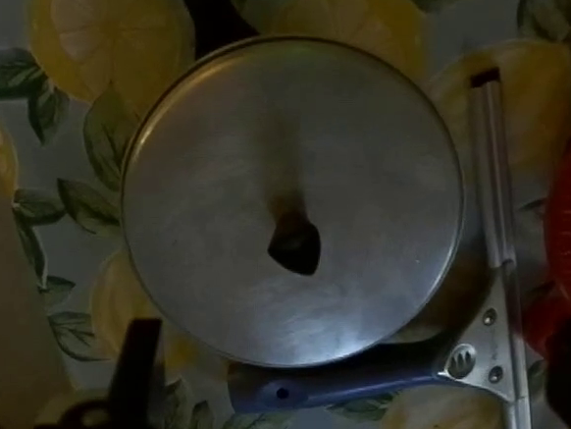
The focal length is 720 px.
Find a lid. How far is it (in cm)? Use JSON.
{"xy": [293, 178], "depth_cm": 31.6}
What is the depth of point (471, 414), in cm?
44.4
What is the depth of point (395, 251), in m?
0.329
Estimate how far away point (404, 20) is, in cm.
35.6
